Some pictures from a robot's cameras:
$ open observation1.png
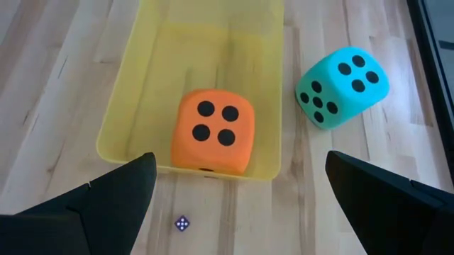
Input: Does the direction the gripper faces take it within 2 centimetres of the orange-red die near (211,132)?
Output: no
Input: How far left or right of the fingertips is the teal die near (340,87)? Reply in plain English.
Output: 13 centimetres to the right or so.
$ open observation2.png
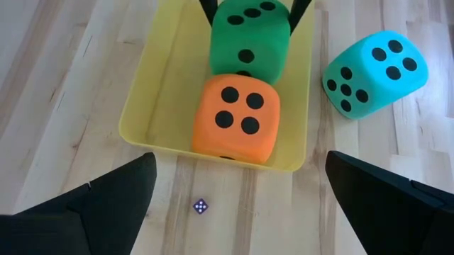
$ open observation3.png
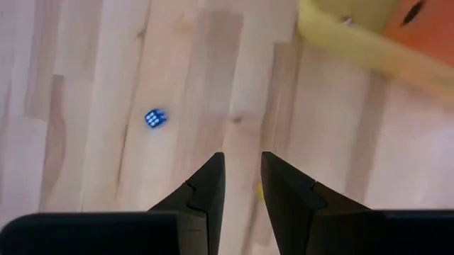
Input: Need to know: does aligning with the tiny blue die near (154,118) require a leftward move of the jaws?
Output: yes
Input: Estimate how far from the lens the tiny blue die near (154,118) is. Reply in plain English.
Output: Approximately 20 centimetres.
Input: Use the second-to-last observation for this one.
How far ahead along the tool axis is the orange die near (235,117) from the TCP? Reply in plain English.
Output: 11 centimetres more.
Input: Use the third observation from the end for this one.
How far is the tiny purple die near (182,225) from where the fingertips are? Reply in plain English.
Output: 19 centimetres, roughly.
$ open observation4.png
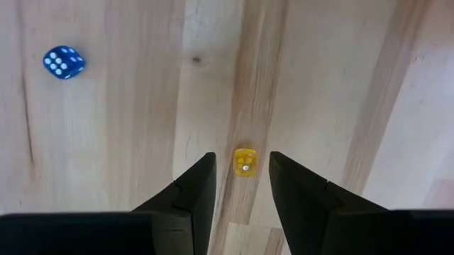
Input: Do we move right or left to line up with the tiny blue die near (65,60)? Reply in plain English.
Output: Left, judging by the image.
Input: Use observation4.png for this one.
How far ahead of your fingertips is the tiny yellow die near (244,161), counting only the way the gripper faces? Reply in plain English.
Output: The tiny yellow die near (244,161) is 4 centimetres ahead.
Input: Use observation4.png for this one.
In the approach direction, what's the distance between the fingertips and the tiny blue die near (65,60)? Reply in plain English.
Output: Something like 3 centimetres.
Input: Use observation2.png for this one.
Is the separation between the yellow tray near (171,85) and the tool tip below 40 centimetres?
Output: yes
